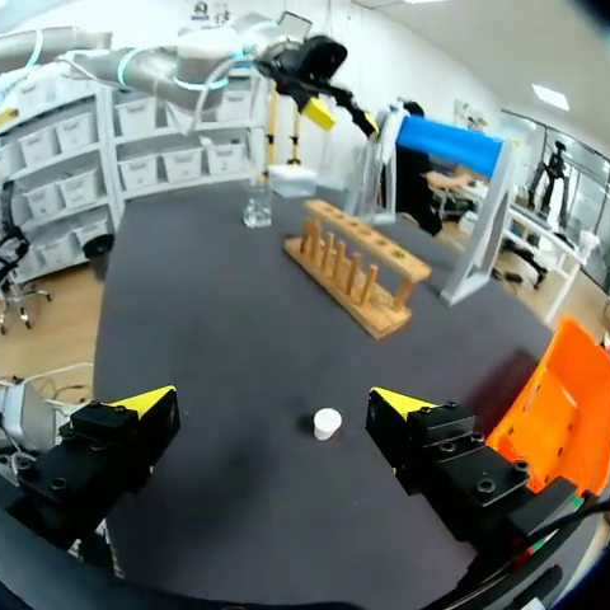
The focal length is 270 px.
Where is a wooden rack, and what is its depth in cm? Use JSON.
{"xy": [380, 311], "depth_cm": 32.1}
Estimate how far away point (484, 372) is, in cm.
24.9
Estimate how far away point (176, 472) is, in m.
0.178
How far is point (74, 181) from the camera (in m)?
1.309
